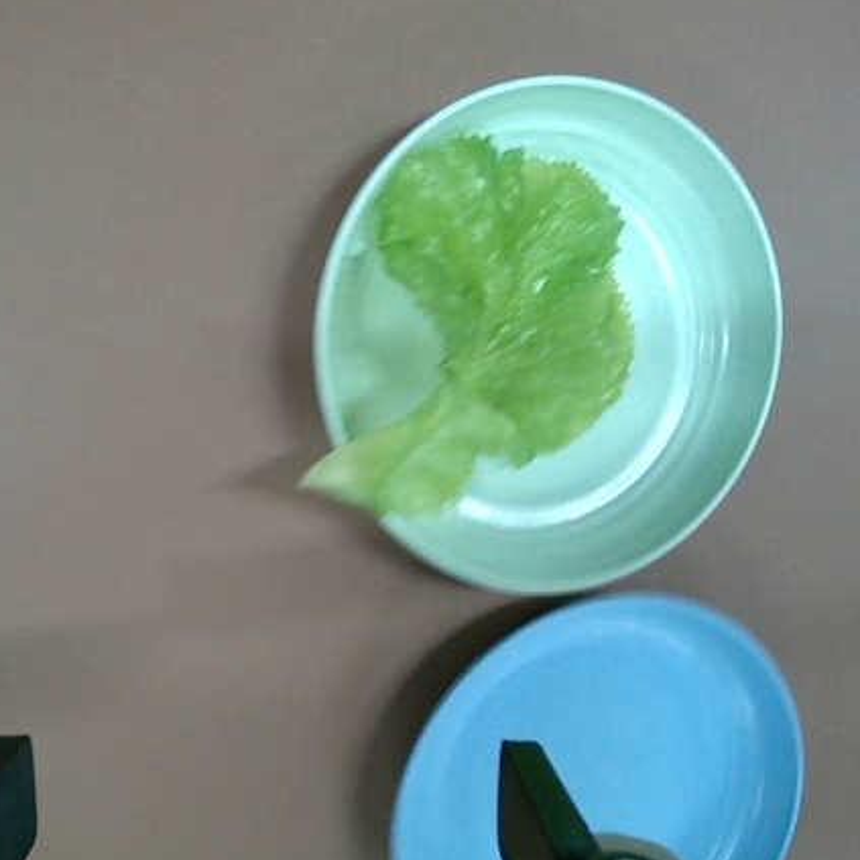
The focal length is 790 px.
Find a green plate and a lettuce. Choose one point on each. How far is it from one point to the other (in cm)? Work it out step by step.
Green plate: pixel (574, 519), depth ≈ 33.3 cm
Lettuce: pixel (497, 238), depth ≈ 30.1 cm
Difference in the image plane ≈ 11.6 cm
Depth difference = 33.3 − 30.1 = 3.2 cm
Distance = √(difference in the image plane² + depth difference²) = √(11.6² + 3.2²) = 12.0 cm
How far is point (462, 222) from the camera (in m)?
0.294
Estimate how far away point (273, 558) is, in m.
0.318
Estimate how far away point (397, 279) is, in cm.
30.1
